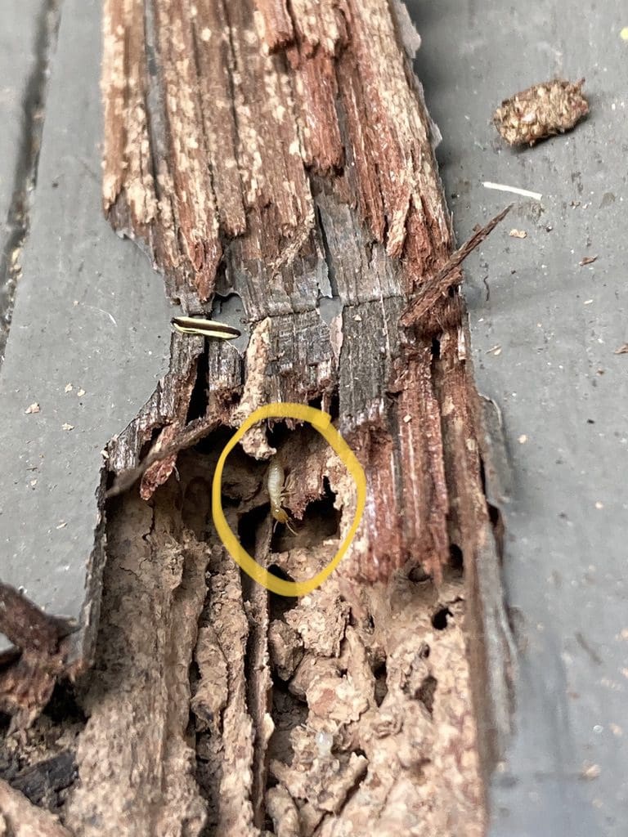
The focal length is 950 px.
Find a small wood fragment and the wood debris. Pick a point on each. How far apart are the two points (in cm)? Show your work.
Small wood fragment: pixel (447, 274), depth ≈ 7.2 cm
Wood debris: pixel (541, 111), depth ≈ 7.9 cm
Gap across the image ≈ 1.7 cm
Depth gap = 7.9 - 7.2 = 0.7 cm
Total distance = √(gap across the image² + depth gap²) = √(1.7² + 0.7²) = 1.8 cm
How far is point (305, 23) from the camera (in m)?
0.081
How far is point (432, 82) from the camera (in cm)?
8.6
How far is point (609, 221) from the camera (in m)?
0.074
